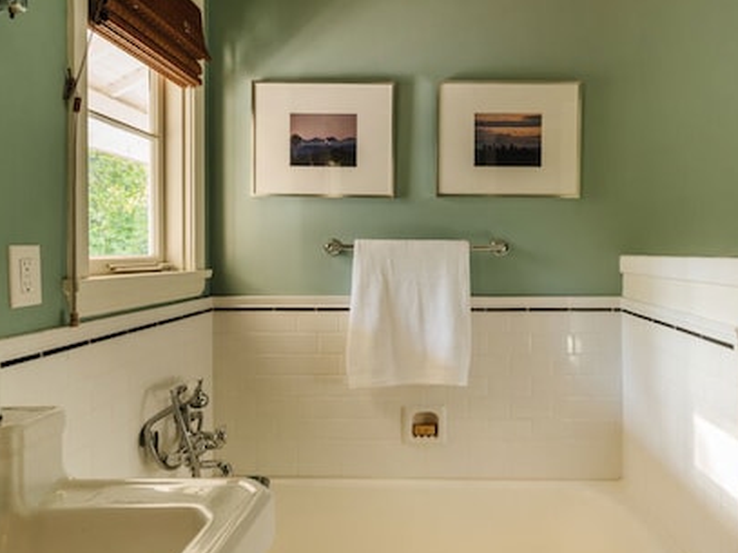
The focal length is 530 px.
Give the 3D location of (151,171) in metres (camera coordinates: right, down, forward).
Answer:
(-0.66, -0.33, 1.73)

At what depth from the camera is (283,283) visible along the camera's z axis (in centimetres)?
190

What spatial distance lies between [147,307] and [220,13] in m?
1.06

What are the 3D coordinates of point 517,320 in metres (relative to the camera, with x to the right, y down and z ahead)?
(0.52, 0.15, 1.79)

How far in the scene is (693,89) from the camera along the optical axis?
67.4 inches

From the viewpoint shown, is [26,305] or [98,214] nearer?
[26,305]

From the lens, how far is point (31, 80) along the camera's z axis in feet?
3.66

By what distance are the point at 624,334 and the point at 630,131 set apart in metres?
0.71

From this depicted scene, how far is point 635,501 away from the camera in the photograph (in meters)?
1.61

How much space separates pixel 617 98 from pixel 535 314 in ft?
2.64

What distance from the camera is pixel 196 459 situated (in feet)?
5.17

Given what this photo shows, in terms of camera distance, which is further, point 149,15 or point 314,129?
point 314,129

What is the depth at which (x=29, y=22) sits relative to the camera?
1.10 m

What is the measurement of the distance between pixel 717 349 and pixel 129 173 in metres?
1.63

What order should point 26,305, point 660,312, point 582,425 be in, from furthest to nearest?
point 582,425
point 660,312
point 26,305

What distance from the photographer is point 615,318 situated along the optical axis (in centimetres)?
176

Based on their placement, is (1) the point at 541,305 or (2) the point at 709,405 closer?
(2) the point at 709,405

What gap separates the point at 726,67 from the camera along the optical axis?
66.9 inches

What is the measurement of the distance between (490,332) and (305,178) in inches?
32.9

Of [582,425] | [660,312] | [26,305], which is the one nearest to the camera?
[26,305]

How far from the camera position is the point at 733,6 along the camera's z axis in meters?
1.69

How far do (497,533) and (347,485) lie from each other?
53cm

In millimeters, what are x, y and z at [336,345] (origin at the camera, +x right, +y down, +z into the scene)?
(-104, 239, 1868)
